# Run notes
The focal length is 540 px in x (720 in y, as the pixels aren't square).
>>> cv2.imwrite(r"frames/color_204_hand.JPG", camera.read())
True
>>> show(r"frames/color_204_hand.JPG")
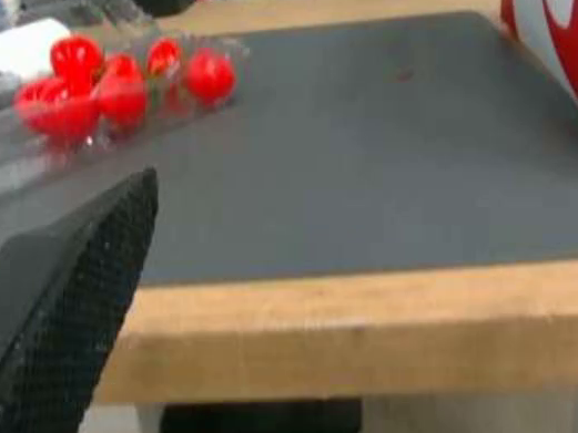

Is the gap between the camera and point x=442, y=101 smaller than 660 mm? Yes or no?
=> Yes.
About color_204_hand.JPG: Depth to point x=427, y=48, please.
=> 421 mm.
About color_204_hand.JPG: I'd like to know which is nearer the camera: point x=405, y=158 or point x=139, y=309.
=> Point x=139, y=309.
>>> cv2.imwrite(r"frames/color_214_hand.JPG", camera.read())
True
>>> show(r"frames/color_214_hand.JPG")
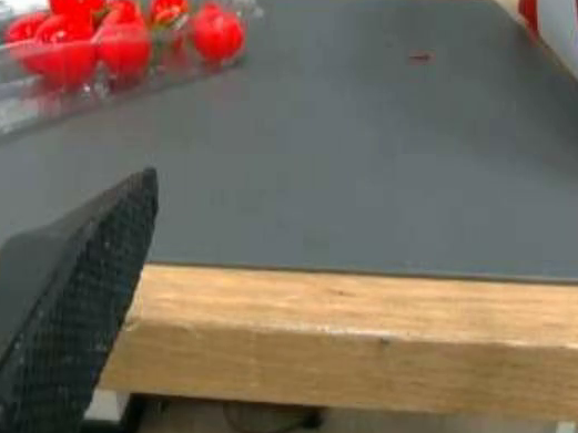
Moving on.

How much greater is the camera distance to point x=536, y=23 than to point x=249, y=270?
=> 208 mm.
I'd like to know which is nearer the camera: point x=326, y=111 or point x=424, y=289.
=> Point x=424, y=289.
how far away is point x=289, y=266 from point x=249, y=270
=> 13 mm.
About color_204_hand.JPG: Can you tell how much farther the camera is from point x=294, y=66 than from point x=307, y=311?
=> 249 mm.
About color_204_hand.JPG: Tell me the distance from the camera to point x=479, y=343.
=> 163 mm.
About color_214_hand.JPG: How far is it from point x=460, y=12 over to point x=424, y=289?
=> 339 mm.
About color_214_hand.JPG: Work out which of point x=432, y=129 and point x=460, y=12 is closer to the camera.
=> Point x=432, y=129.
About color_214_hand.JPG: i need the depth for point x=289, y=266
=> 178 mm.
